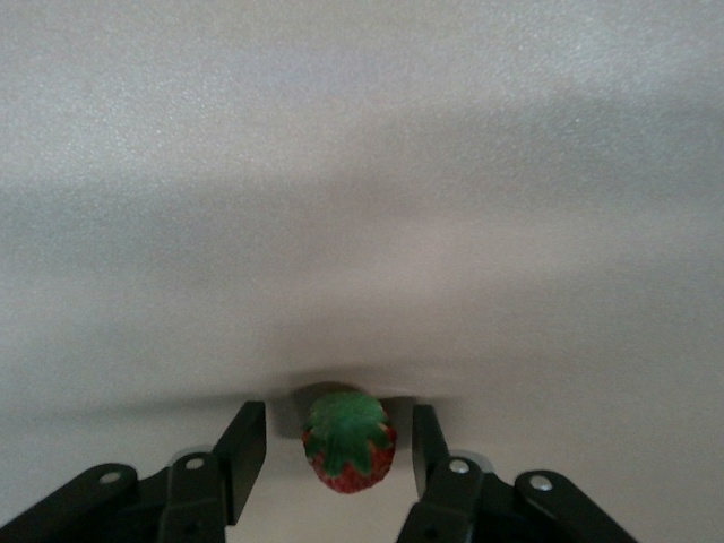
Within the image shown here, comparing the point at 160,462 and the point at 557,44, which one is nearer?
the point at 557,44

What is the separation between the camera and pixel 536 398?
15.5cm

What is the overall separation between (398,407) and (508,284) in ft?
0.192

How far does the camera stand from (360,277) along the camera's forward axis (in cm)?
14.4

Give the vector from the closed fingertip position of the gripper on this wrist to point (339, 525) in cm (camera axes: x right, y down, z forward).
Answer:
(0.0, 3.7, 1.0)

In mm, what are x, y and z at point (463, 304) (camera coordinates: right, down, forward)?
(32, 9, 145)

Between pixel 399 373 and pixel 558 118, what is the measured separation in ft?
0.313

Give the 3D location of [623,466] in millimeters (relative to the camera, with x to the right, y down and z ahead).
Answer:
(97, 71, 163)

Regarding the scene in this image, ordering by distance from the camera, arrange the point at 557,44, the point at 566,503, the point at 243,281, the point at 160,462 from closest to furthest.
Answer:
the point at 566,503, the point at 557,44, the point at 243,281, the point at 160,462

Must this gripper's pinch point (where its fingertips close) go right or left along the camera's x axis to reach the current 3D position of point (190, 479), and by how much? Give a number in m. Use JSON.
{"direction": "left", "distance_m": 0.033}

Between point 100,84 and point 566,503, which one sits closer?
point 566,503

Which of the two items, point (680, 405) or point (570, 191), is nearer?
point (570, 191)

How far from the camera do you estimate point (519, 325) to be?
0.483 feet

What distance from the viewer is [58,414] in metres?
0.163

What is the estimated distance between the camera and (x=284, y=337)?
15.1 cm

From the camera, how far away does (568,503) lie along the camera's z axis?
0.099m

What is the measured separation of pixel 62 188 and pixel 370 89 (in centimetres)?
10.1

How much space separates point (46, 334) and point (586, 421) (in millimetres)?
195

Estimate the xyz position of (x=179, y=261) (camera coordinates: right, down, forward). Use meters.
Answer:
(-0.061, -0.005, 0.144)

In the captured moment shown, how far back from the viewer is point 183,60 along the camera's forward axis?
4.95 inches

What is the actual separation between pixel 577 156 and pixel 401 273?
0.209 feet

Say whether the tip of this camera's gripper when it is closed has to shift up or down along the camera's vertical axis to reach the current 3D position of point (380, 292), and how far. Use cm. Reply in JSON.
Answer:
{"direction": "up", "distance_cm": 5.7}

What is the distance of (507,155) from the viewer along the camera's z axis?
131mm

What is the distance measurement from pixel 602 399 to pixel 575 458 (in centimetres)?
2.6

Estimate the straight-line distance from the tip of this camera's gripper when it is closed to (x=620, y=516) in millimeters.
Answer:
115

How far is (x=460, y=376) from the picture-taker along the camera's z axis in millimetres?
153

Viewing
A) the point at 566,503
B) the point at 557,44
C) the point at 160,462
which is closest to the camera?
the point at 566,503
